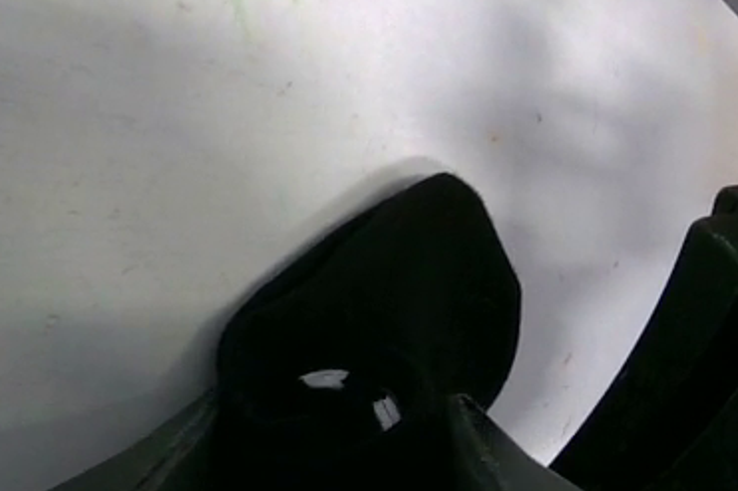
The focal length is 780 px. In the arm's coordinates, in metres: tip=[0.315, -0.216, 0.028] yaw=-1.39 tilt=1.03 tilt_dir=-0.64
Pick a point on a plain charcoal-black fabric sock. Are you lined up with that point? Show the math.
Plain charcoal-black fabric sock: pixel (392, 321)
Going straight down, the gripper lands at: (338, 409)
Offset right in the picture: about 0.022 m
Offset up in the picture: about 0.013 m
Picture right, in the arm's axes = (cos(yaw), sin(yaw)) = (cos(-1.39), sin(-1.39)) = (0.180, -0.984)
Picture up, in the arm's axes = (-sin(yaw), cos(yaw)) = (0.984, 0.180)
Move = offset right * picture right + offset up * picture up = 0.022 * (0.180, -0.984) + 0.013 * (0.984, 0.180) = (0.017, -0.019) m
Goal = tip + move = (0.315, -0.216) + (0.017, -0.019) = (0.332, -0.235) m
Length of the move = sqrt(0.017^2 + (-0.019)^2) = 0.025 m
Lined up (within 0.02 m)? 0.025 >= 0.02, so no
